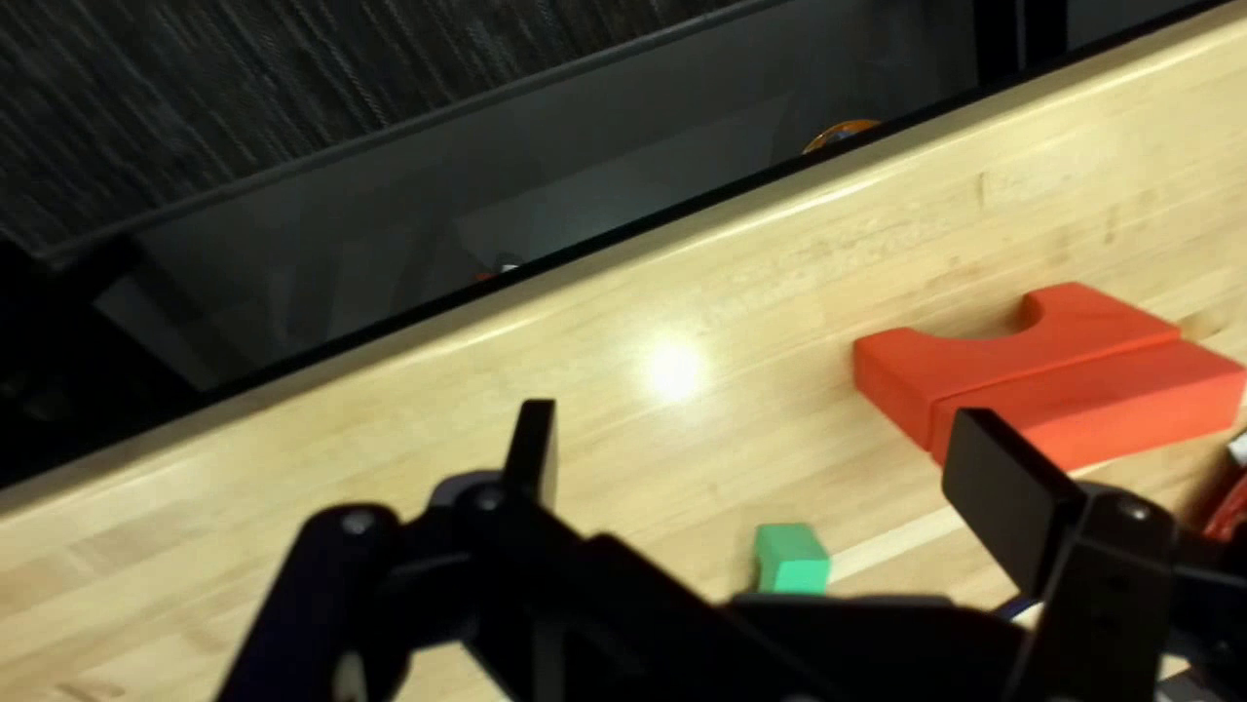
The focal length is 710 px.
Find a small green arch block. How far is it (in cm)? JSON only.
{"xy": [795, 566], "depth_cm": 45.0}
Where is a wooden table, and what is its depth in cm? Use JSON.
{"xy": [624, 389], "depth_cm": 40.8}
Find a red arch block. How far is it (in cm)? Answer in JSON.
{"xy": [1032, 342], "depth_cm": 39.2}
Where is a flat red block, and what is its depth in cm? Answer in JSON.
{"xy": [1101, 405], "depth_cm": 33.9}
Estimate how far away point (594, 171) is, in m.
1.337
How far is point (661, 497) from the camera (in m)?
0.449
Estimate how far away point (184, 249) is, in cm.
125.1
